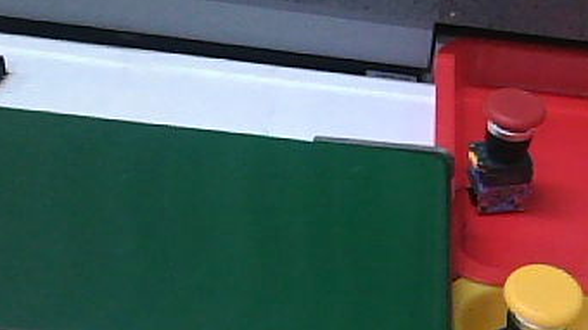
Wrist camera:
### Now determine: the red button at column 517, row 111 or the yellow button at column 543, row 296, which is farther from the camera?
The red button

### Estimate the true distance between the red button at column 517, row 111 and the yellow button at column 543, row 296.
14.6 centimetres

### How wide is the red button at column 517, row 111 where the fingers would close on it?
3.6 centimetres

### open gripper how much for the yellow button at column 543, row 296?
3.6 centimetres

